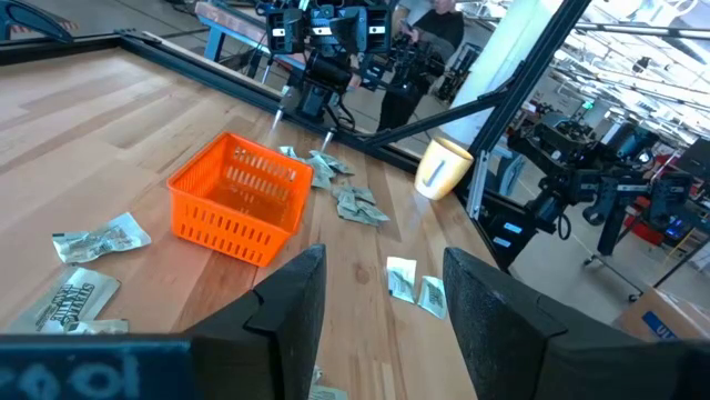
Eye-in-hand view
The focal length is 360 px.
<question>how far in front of the tool tip is the small packet at pixel (82, 246), along the approach
Round it. Don't use digits.</question>
<answer>fifteen centimetres</answer>
<question>The small packet at pixel (82, 246) left of the gripper? Return a boolean.</question>
<answer>true</answer>
<question>Distance from the jaw tips to the orange bin at pixel (240, 188) along the approach axis? Round it. Don't use digits.</question>
<answer>thirty-one centimetres</answer>
